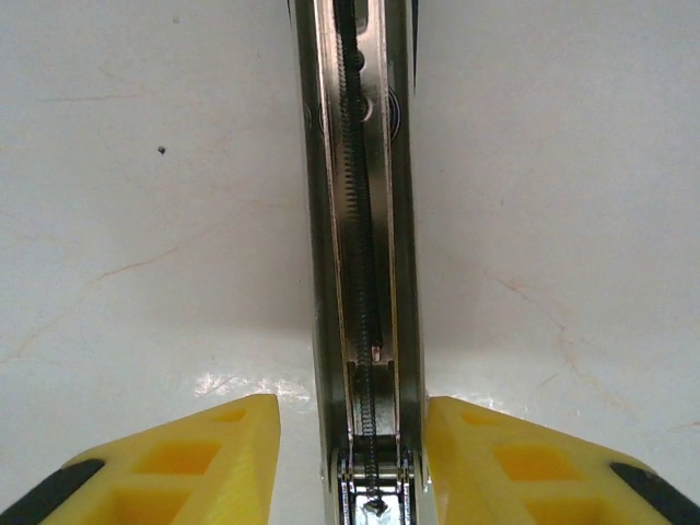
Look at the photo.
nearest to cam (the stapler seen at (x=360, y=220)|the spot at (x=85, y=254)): stapler seen at (x=360, y=220)
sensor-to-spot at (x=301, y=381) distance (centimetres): 12
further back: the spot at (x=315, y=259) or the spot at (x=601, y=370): spot at (x=601, y=370)
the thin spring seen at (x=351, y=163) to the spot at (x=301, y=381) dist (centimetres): 7
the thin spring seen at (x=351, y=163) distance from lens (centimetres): 8
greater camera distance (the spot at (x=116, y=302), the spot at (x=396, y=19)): spot at (x=116, y=302)
